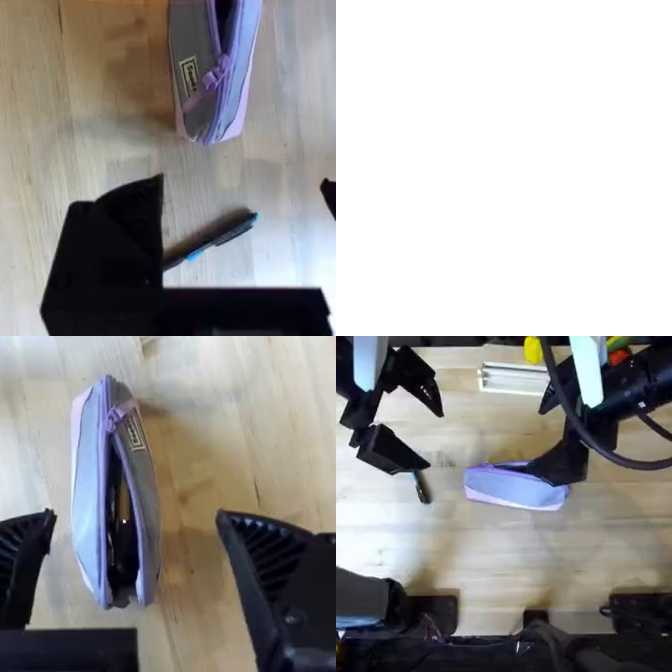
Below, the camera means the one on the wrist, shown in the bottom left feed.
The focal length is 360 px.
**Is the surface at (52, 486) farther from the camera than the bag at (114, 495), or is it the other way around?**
the surface at (52, 486)

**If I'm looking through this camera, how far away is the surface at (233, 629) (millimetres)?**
407 mm

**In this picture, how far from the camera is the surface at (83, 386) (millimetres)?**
391 mm

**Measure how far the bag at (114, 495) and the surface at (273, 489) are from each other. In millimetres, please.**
203 mm

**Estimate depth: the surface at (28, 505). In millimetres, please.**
377 mm

